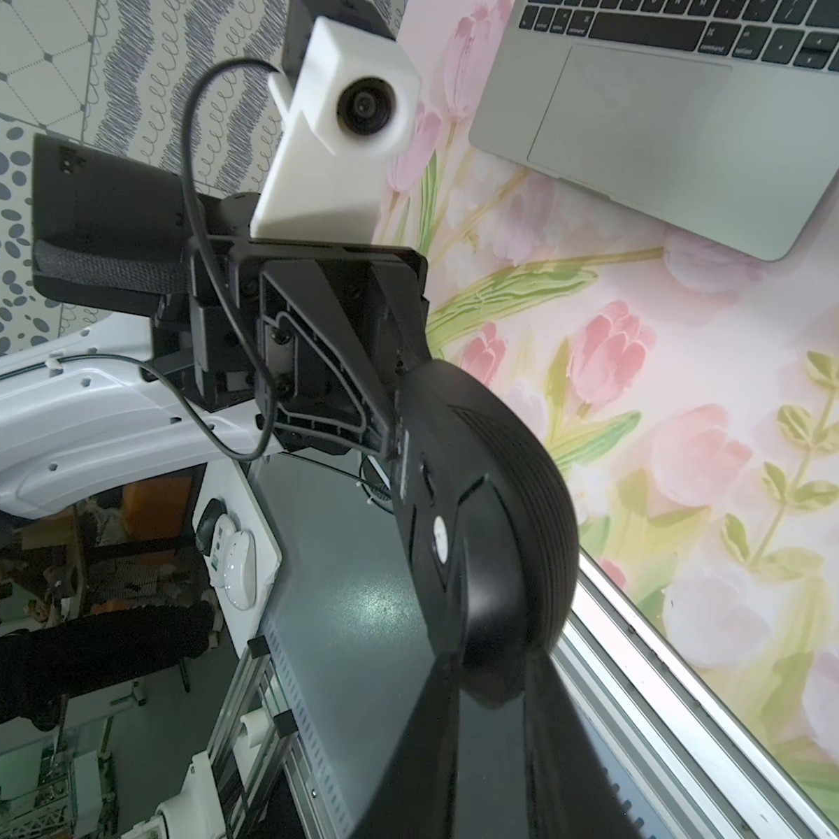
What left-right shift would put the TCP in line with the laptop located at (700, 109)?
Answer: 135 mm to the right
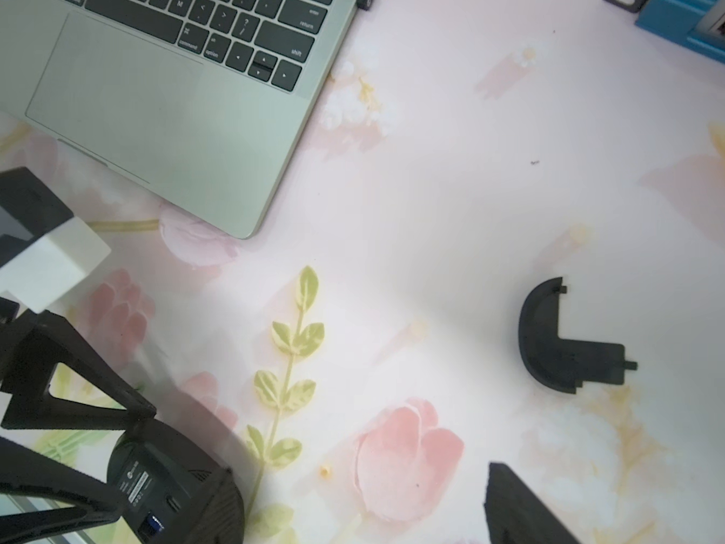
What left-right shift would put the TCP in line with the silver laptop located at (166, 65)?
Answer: 139 mm to the left
